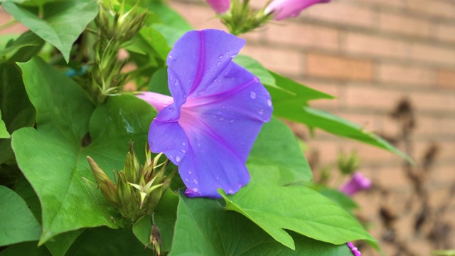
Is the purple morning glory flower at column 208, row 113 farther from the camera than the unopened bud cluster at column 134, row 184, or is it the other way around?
The purple morning glory flower.
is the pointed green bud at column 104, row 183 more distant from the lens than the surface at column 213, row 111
No.
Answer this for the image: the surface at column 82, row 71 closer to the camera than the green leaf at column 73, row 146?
No.
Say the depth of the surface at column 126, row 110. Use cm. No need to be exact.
About 39 centimetres.
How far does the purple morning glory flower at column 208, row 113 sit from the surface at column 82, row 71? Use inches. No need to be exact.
About 4 inches.
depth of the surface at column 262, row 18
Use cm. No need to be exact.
About 50 centimetres.
